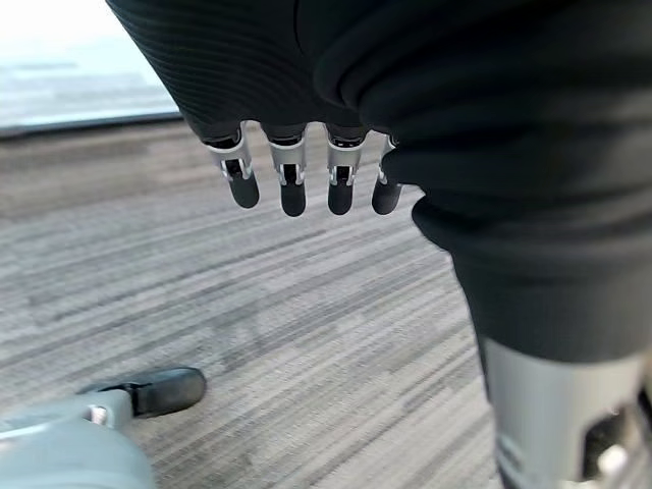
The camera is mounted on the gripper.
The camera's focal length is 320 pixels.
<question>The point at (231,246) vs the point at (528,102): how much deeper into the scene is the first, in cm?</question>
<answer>58.7 cm</answer>
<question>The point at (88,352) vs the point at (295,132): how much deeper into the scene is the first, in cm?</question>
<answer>36.3 cm</answer>
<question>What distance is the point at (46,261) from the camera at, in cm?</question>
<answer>52.1 cm</answer>
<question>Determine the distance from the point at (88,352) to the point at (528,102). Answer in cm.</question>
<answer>63.6 cm</answer>
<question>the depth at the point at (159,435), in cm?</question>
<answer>50.1 cm</answer>
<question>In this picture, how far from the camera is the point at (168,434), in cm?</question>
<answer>50.6 cm</answer>
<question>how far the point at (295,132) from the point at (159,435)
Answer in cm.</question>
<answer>55.1 cm</answer>
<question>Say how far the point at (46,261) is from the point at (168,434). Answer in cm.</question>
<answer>34.4 cm</answer>
